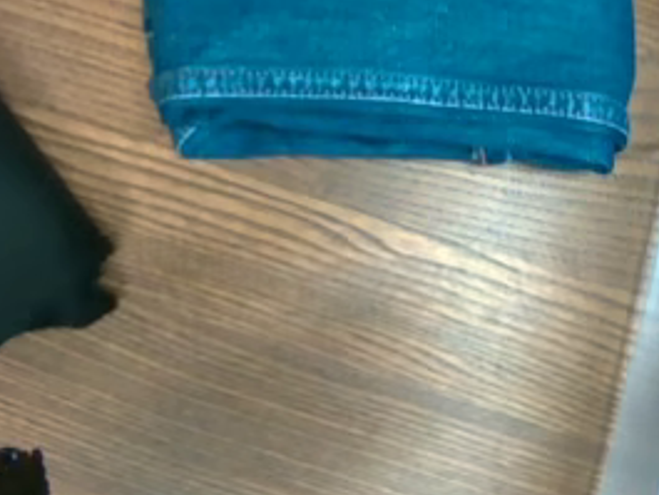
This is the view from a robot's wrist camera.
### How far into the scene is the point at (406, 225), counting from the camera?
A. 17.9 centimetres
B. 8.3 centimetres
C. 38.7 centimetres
C.

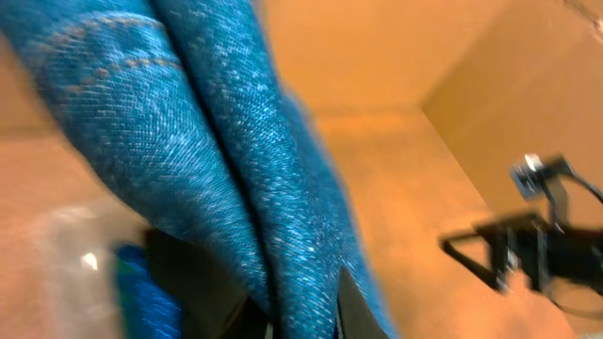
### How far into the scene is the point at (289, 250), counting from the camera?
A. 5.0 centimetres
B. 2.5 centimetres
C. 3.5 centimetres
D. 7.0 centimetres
D.

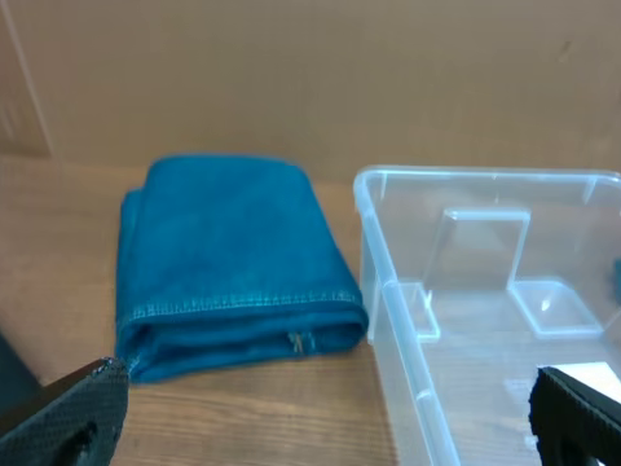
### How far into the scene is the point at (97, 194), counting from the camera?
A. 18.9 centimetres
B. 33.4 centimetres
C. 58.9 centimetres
C.

